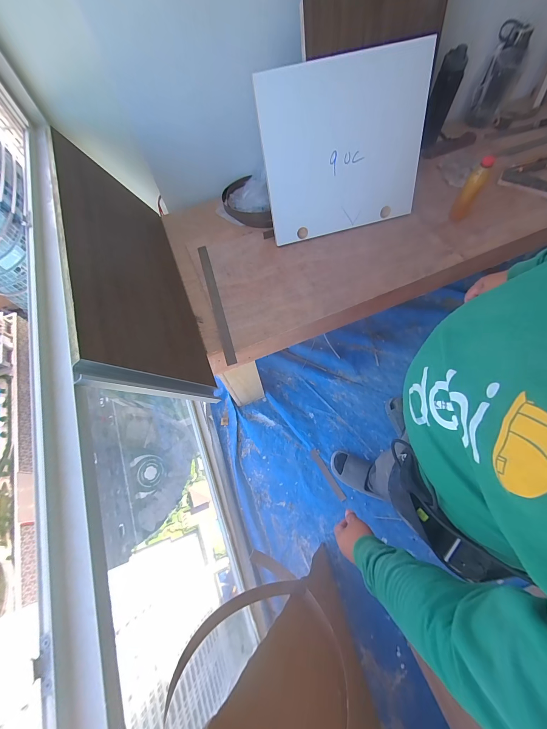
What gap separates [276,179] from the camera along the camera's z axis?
2.628ft

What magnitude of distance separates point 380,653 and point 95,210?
166.1 centimetres

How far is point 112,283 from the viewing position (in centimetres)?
60.0

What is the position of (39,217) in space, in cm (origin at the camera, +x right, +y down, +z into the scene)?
(-48.7, -30.7, 59.5)

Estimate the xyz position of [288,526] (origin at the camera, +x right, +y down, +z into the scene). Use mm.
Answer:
(63, 664, 1169)

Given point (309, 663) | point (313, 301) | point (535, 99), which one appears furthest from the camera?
point (535, 99)

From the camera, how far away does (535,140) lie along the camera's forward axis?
1081mm

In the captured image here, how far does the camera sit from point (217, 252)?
93.6 cm

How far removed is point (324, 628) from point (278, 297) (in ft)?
2.625

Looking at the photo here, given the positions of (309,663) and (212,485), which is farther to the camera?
(212,485)

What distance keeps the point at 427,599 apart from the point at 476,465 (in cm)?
21.2

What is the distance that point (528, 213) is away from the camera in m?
0.935

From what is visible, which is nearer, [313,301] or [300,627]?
[300,627]

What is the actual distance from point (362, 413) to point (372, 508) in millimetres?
403

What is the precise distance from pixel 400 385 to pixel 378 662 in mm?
1051

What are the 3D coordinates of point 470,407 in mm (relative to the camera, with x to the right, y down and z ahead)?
(163, 36, 235)

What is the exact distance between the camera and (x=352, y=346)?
146.3cm

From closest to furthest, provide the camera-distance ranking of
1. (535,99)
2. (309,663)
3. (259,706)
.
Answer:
(259,706), (309,663), (535,99)

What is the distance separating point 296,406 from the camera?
1370mm

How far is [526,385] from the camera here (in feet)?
0.633

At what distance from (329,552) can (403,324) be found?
1144 mm

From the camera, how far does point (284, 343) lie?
91.5cm
